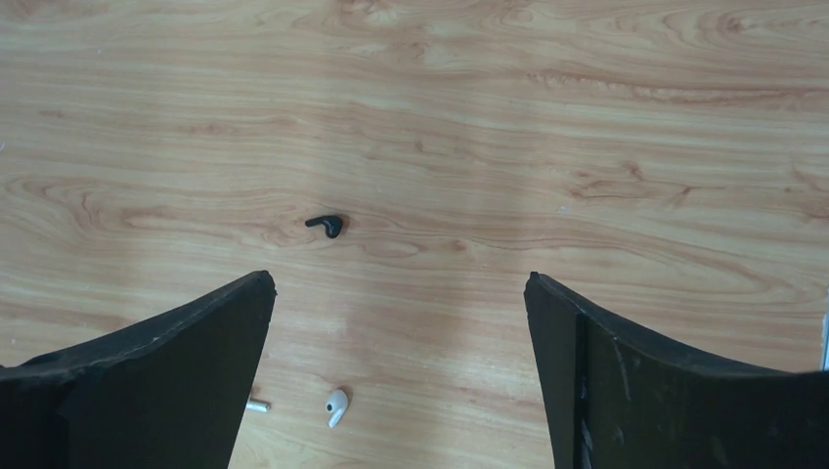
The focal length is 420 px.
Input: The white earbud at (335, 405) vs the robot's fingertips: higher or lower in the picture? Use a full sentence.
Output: The white earbud at (335, 405) is lower in the picture.
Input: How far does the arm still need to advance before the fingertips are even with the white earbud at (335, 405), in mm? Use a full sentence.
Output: The approach depth from the fingertips to the white earbud at (335, 405) is about 25 mm.
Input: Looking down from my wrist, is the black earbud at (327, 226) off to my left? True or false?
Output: true
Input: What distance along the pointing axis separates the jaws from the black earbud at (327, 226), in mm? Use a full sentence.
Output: For the fingertips to be even with the black earbud at (327, 226), the arm must advance 132 mm.
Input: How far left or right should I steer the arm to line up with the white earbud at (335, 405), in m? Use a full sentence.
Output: With respect to the gripper tips, the lateral displacement of the white earbud at (335, 405) is 0.053 m left.
